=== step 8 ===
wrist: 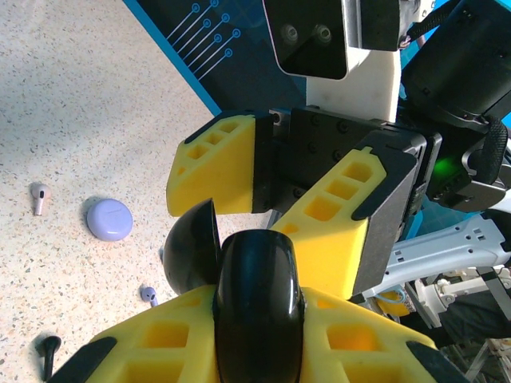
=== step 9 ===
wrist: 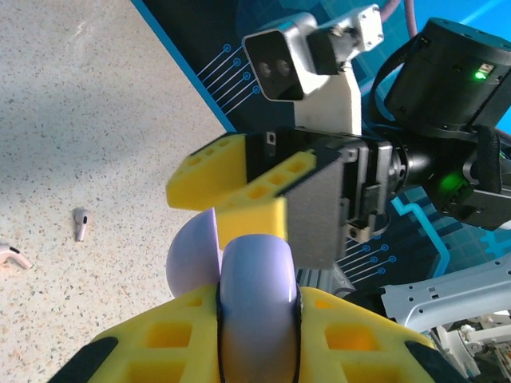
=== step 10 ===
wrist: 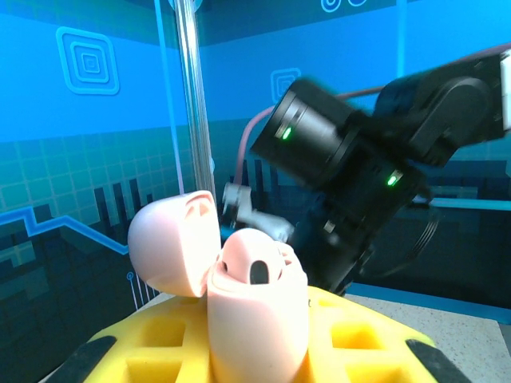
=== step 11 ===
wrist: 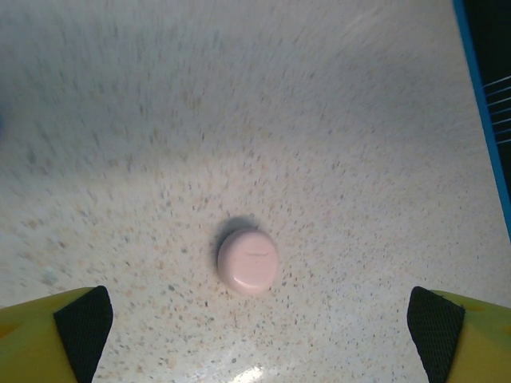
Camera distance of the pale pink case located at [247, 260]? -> 22.6 centimeters
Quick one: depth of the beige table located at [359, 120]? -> 35.3 centimeters
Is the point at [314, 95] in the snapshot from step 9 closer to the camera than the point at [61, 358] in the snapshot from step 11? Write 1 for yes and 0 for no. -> 0
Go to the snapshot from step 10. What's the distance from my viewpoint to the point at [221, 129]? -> 83.8 centimeters
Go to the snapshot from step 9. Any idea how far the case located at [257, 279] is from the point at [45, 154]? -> 32.5 centimeters
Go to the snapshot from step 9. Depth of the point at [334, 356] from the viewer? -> 6.1 centimeters
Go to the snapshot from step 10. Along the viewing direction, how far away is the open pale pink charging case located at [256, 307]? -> 5.6 centimeters
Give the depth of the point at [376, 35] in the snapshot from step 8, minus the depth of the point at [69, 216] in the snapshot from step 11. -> -6.3 centimeters
